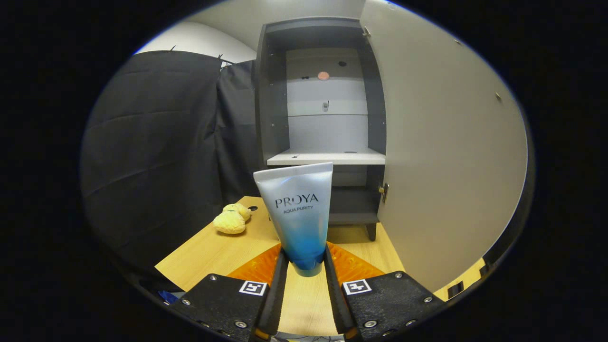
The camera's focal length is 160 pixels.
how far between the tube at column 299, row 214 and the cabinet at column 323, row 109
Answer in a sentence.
The cabinet at column 323, row 109 lies at a distance from the tube at column 299, row 214 of about 60.9 cm.
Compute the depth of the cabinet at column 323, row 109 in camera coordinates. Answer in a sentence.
The cabinet at column 323, row 109 is at a depth of 59.0 cm.
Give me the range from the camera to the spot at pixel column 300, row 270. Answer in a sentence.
In this image, the depth of the spot at pixel column 300, row 270 is roughly 11.9 cm.
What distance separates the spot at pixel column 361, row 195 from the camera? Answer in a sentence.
Seen from the camera, the spot at pixel column 361, row 195 lies at a depth of 55.9 cm.
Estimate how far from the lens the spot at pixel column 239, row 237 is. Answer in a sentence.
Relative to the camera, the spot at pixel column 239, row 237 sits at a depth of 50.9 cm.
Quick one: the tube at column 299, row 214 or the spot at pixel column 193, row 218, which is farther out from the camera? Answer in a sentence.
Of the spot at pixel column 193, row 218 and the tube at column 299, row 214, the more distant from the viewpoint is the spot at pixel column 193, row 218.
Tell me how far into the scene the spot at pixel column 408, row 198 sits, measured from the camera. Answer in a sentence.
The distance from the camera to the spot at pixel column 408, row 198 is 26.5 cm.
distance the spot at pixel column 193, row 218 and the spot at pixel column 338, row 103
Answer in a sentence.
The actual distance between the spot at pixel column 193, row 218 and the spot at pixel column 338, row 103 is close to 108.1 cm.
